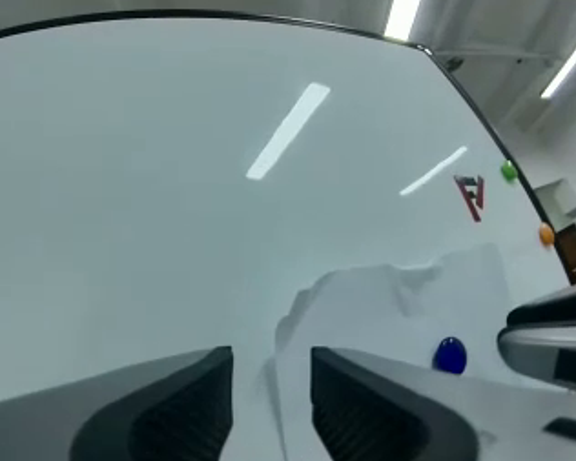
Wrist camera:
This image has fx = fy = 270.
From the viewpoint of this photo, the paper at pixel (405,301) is 20 centimetres away.
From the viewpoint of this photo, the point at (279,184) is 21 centimetres away.
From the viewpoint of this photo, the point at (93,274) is 15 centimetres away.
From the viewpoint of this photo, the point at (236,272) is 17 centimetres away.
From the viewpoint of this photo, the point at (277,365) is 16 centimetres away.
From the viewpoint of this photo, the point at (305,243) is 20 centimetres away.
